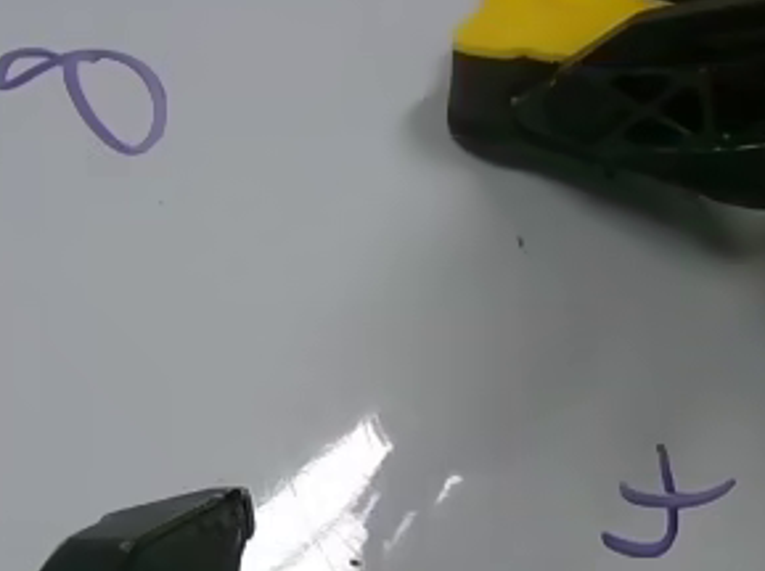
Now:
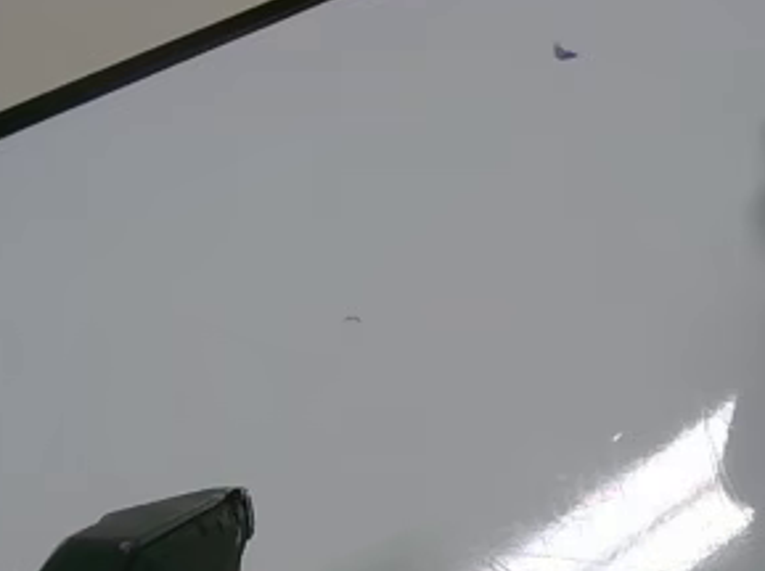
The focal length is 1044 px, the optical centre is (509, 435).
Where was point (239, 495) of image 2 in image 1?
on the gripper
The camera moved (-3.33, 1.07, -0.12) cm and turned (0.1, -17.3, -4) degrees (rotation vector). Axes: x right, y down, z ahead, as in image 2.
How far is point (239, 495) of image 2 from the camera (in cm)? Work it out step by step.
In image 1: it moves with the camera, so can't triangulate
Depth ≈ 10.3 cm
